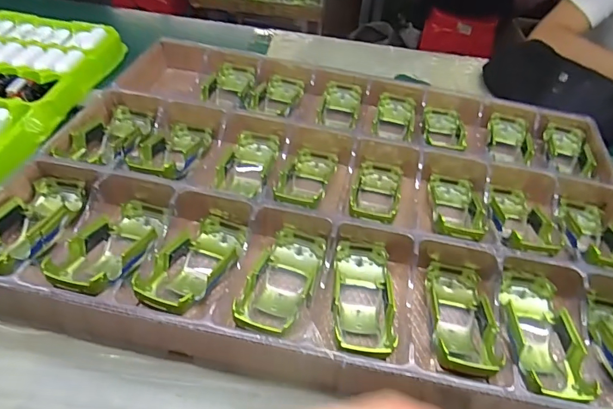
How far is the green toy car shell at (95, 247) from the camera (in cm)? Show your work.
Edge pixels: (56, 287), (161, 208)
Actual span: about 12.3 cm
Apparent span = sqrt((161 - 56)^2 + (287 - 208)^2) = 131 px
Focal length: about 420 px
Depth = focal length * actual span / apparent span = 420 * 12.3 / 131 = 39.4 cm
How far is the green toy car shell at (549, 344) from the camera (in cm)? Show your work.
Edge pixels: (526, 272), (566, 400)
Actual span: about 11.9 cm
Apparent span = sqrt((566 - 526)^2 + (400 - 272)^2) = 134 px
Depth = focal length * actual span / apparent span = 420 * 11.9 / 134 = 37.3 cm
